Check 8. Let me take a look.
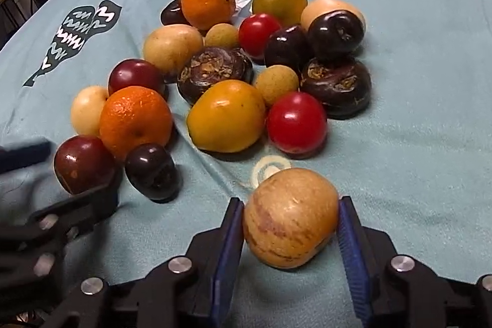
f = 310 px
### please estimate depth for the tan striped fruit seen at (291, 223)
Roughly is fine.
about 100 millimeters

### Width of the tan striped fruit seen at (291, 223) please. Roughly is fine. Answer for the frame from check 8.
about 33 millimeters

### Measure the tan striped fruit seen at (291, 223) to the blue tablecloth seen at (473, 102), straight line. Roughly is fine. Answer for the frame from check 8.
about 135 millimeters

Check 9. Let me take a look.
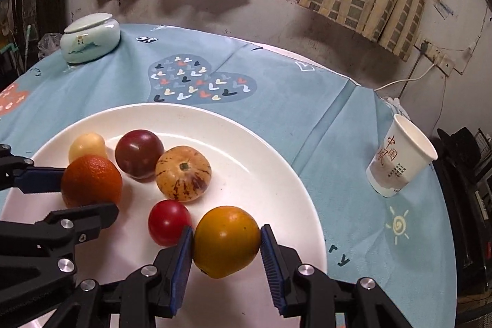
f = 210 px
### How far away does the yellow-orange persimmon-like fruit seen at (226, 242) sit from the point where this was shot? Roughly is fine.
about 105 millimeters

